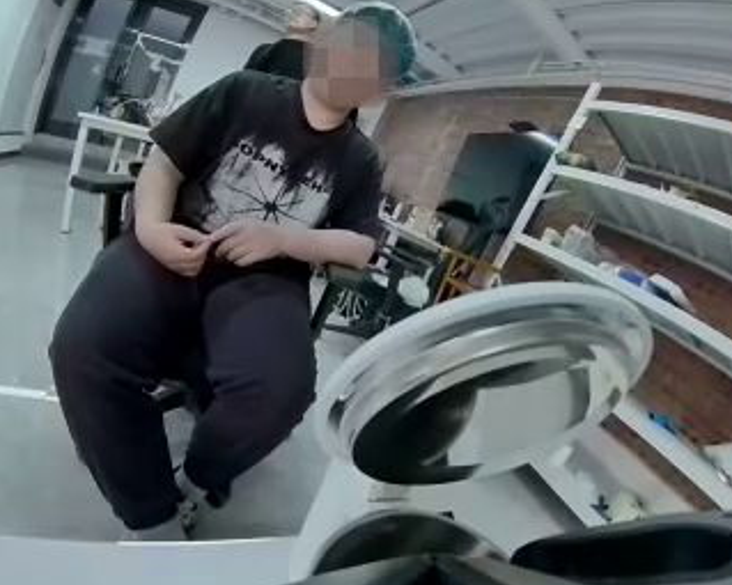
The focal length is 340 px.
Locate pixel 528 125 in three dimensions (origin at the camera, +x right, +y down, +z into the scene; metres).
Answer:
(1.081, -1.243, 2.274)

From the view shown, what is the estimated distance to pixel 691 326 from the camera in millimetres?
912

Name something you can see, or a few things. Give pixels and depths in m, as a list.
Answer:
- person (242, 262): 0.709 m

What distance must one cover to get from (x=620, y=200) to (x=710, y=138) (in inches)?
20.57

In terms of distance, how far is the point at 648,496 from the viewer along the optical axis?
1.16m

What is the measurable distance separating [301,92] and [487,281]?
1.39m

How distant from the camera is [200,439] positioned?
0.62 metres

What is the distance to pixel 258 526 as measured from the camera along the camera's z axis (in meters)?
0.76

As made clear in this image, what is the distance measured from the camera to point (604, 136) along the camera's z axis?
6.996 feet

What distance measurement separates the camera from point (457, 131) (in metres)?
3.78

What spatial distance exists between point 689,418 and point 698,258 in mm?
863

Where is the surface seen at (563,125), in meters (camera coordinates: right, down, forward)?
(1.514, -1.459, 2.536)

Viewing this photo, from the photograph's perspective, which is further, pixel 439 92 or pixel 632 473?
pixel 439 92

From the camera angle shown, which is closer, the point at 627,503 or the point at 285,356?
the point at 285,356

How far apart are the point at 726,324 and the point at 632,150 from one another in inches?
46.25

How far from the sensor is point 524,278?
7.815 feet

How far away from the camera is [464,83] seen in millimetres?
3810

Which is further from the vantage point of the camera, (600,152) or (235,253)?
(600,152)
